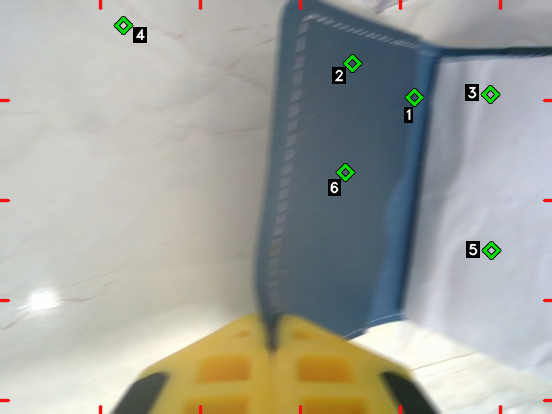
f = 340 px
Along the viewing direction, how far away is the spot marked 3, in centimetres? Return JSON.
{"result_cm": 9.8}
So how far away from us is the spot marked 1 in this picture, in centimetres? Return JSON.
{"result_cm": 11.2}
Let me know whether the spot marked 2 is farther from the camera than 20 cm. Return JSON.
{"result": false}
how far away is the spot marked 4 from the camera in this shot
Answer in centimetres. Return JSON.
{"result_cm": 8.2}
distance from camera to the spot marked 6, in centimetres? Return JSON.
{"result_cm": 10.7}
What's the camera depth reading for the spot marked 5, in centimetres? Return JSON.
{"result_cm": 10.4}
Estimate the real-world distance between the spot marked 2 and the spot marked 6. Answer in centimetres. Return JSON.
{"result_cm": 3.2}
